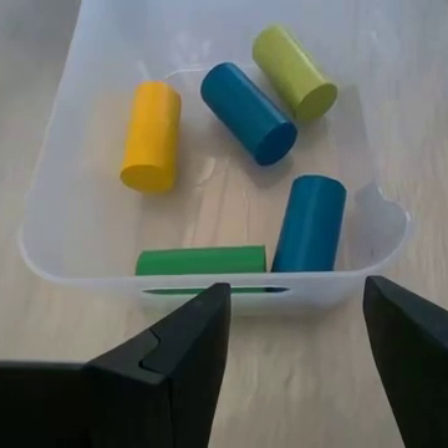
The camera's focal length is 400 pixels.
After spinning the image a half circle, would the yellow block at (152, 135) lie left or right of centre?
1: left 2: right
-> 2
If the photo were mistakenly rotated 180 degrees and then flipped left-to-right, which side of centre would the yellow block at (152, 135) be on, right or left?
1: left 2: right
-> 1
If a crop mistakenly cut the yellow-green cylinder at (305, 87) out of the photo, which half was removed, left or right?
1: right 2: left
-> 1
